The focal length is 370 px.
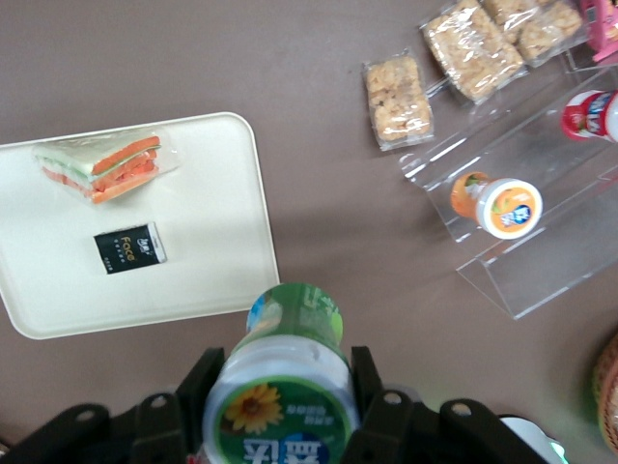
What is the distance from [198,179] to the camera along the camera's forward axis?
1.601ft

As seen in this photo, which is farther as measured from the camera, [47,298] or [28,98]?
[47,298]

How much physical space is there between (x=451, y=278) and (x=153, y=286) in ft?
1.399

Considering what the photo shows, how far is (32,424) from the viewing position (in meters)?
0.572

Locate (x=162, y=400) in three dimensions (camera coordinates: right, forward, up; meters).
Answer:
(-0.042, 0.104, -0.047)

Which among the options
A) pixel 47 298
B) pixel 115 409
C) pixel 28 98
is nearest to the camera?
pixel 28 98

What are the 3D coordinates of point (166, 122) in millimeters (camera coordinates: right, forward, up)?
(-184, 466, 139)

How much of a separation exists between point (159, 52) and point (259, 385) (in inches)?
18.05

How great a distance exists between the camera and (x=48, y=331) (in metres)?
0.536

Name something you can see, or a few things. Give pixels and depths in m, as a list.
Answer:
- tray (222, 243): 0.510 m
- green gum (282, 372): 0.120 m
- wrapped sandwich (105, 164): 0.395 m
- small black packet (129, 248): 0.477 m

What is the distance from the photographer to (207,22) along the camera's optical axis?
44.3cm

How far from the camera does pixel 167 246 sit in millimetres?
508

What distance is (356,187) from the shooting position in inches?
19.68

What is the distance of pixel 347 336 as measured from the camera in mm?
556

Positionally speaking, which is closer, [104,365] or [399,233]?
[399,233]

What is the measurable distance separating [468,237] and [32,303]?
0.626 meters

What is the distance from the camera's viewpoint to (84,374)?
0.555m

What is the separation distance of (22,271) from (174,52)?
364 millimetres
